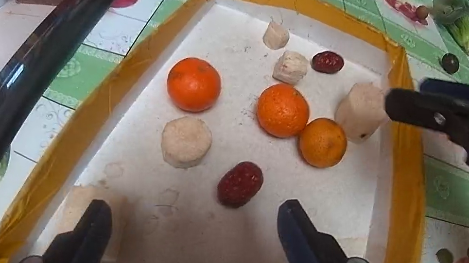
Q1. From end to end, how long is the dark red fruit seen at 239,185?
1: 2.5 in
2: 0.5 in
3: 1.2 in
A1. 3

